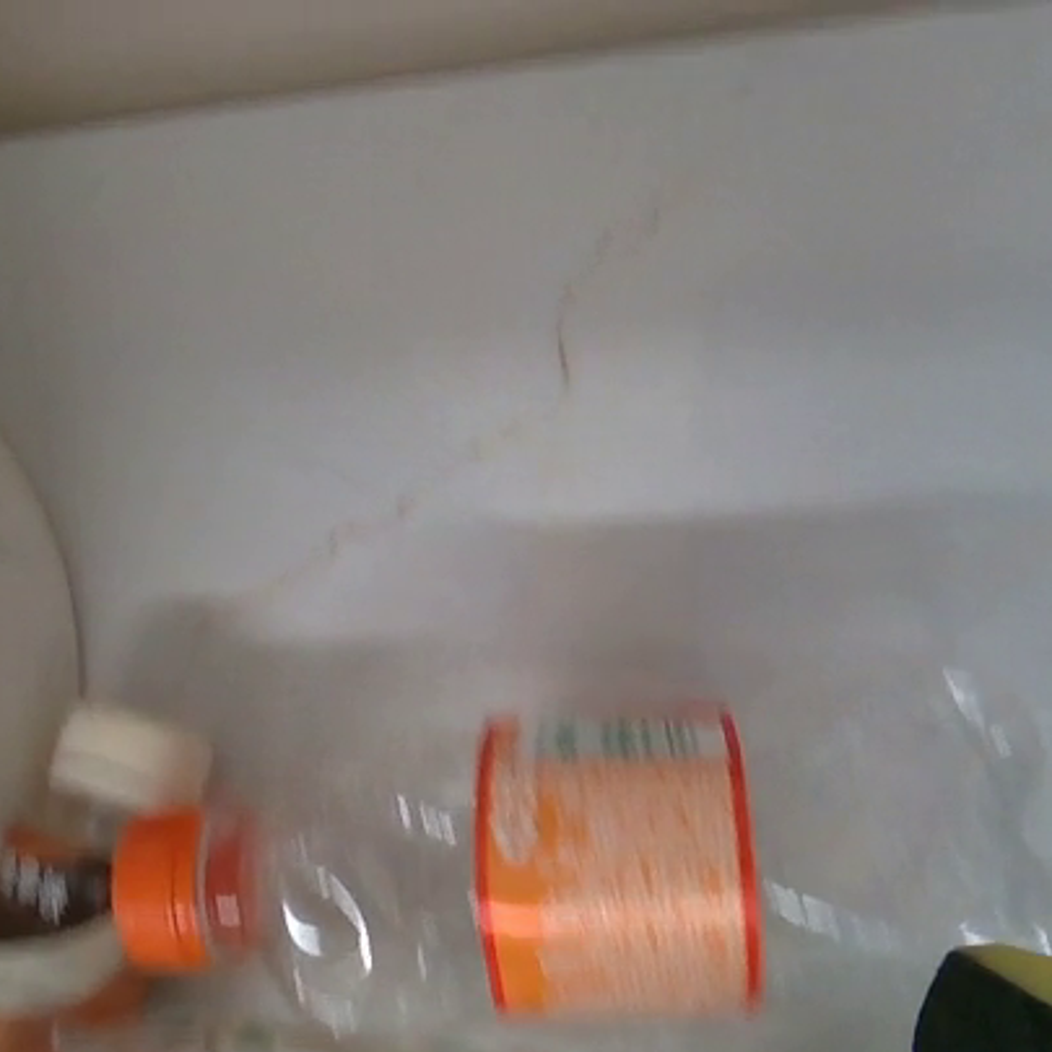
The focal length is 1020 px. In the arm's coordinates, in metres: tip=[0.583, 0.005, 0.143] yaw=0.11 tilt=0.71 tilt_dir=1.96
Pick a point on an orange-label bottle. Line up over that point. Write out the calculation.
Orange-label bottle: pixel (609, 858)
Spot straight below the gripper: (513, 930)
Error right in the picture: about 0.015 m
Error up in the picture: about 0.010 m
Picture right, in the arm's axes = (cos(yaw), sin(yaw)) = (cos(0.11), sin(0.11)) = (0.994, 0.110)
Picture up, in the arm's axes = (-sin(yaw), cos(yaw)) = (-0.110, 0.994)
Move = error right * picture right + error up * picture up = 0.015 * (0.994, 0.110) + 0.010 * (-0.110, 0.994) = (0.014, 0.012) m
Target = tip + move = (0.583, 0.005) + (0.014, 0.012) = (0.597, 0.017) m
Distance to move = sqrt(0.014^2 + 0.012^2) = 0.018 m
Lined up before moving (within 0.02 m)? 0.018 < 0.02, so yes
